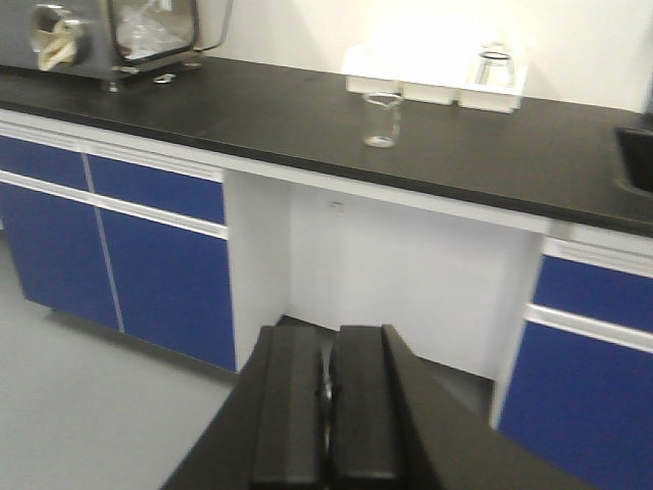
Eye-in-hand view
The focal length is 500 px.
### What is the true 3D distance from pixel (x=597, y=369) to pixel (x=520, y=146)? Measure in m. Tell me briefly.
About 0.46 meters, straight-line.

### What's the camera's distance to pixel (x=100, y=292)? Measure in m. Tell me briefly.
The depth is 1.45 meters.

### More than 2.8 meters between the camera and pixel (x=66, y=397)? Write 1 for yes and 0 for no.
0

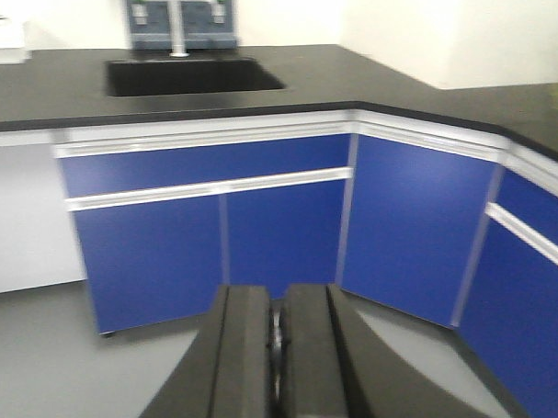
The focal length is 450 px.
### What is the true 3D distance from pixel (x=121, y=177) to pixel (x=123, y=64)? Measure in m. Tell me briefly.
About 0.54 meters, straight-line.

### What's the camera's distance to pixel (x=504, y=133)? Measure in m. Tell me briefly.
The depth is 1.08 meters.

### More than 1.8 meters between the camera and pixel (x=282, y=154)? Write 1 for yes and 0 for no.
0

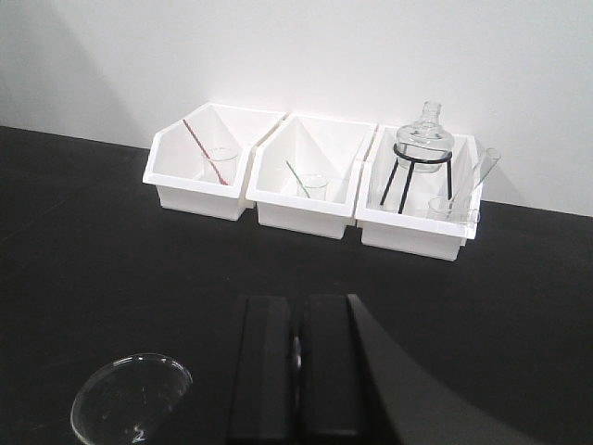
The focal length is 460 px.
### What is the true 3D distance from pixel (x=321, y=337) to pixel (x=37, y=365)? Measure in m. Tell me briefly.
About 0.45 meters, straight-line.

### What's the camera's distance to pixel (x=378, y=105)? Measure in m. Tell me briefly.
The depth is 0.77 meters.

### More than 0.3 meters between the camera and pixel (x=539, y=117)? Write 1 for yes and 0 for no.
1

